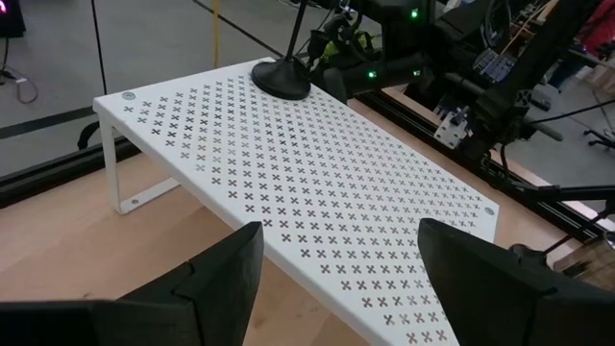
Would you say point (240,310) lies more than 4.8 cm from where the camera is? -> Yes
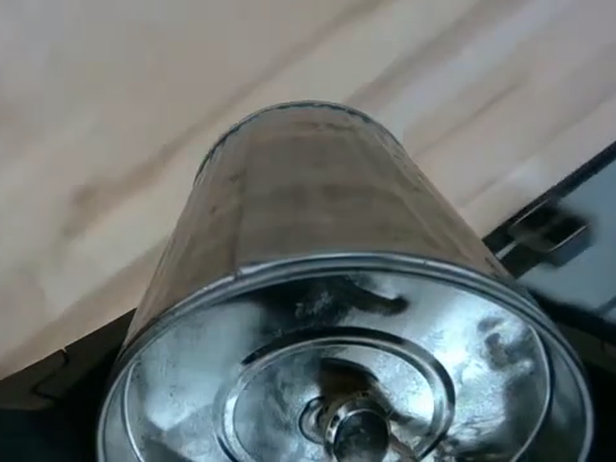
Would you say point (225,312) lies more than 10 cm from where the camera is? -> No
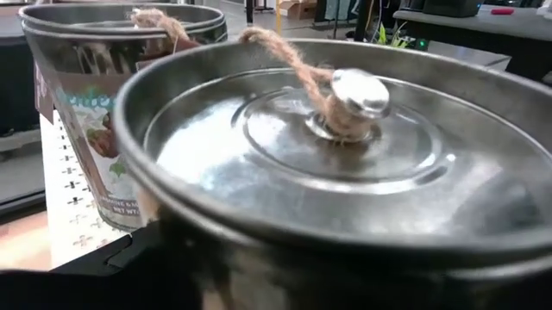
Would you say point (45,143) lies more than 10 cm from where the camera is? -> Yes
